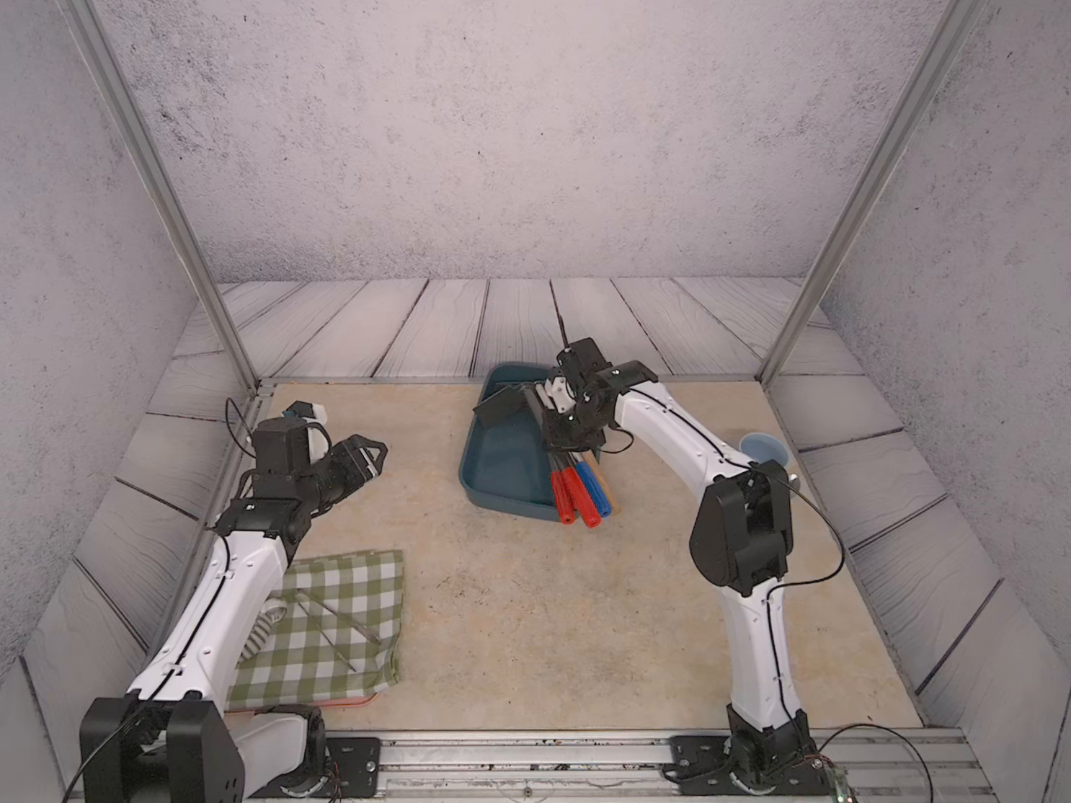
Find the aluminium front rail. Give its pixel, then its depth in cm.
(883, 764), 76.5 cm
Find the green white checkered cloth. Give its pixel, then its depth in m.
(337, 641), 0.859 m
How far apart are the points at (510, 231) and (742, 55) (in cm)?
42.8
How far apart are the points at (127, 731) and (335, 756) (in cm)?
40.1
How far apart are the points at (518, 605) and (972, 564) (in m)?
0.647
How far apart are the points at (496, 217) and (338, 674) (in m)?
0.805
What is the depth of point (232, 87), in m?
0.820
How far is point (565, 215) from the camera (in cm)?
97.9
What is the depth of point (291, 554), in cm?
58.7
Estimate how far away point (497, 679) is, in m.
0.829
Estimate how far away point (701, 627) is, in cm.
87.7
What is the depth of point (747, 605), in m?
0.595
